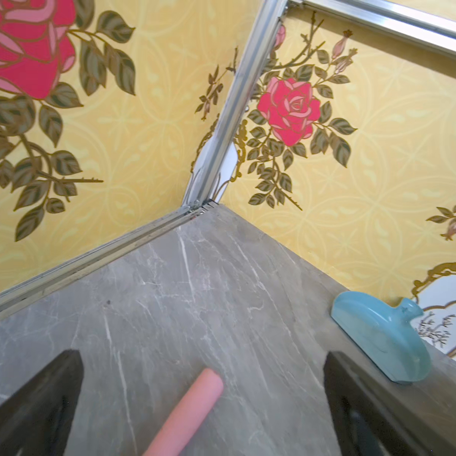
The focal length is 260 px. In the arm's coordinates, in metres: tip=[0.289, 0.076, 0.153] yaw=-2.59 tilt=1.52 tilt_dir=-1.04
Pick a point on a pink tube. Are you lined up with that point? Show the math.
Pink tube: pixel (187, 415)
Going straight down, the gripper lands: below the image
Offset right in the image ≈ 0.039 m
Offset up in the image ≈ 0.046 m
Image right, in the arm's axes = (cos(yaw), sin(yaw)) = (cos(-2.59), sin(-2.59)) = (-0.852, -0.524)
Image up, in the arm's axes = (-sin(yaw), cos(yaw)) = (0.524, -0.852)
Move = offset right · image right + offset up · image up = 0.039 · (-0.852, -0.524) + 0.046 · (0.524, -0.852) = (-0.009, -0.060) m
New position = tip + move = (0.289, 0.076) + (-0.009, -0.060) = (0.280, 0.016) m
Length of the move = √((-0.009)² + (-0.060)²) = 0.061 m
Lined up (within 0.02 m)? 0.061 ≥ 0.02, so no
